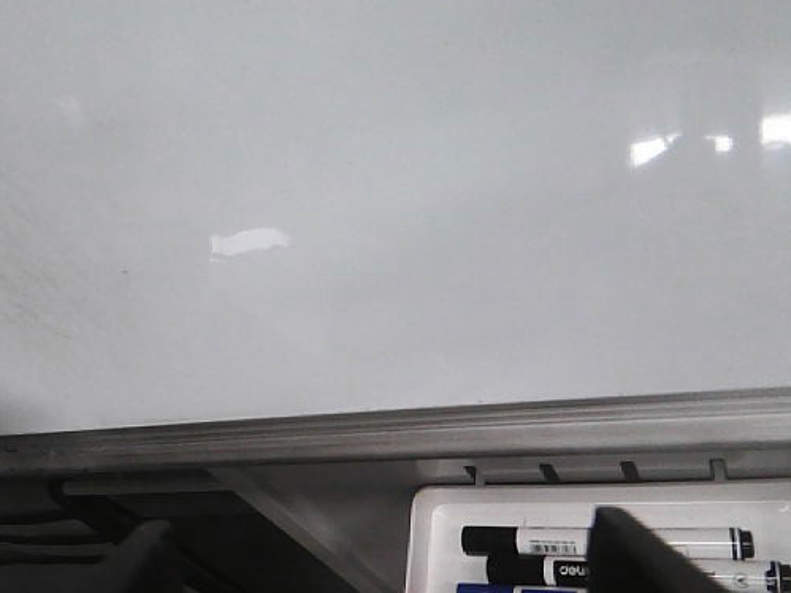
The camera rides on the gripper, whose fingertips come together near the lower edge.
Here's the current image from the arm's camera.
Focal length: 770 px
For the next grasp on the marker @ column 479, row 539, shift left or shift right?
The marker @ column 479, row 539? right.
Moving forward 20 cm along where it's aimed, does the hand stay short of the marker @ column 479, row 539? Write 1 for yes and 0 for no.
1
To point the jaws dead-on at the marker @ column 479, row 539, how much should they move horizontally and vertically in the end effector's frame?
You'd move 5.8 cm to the right and 17.0 cm down.
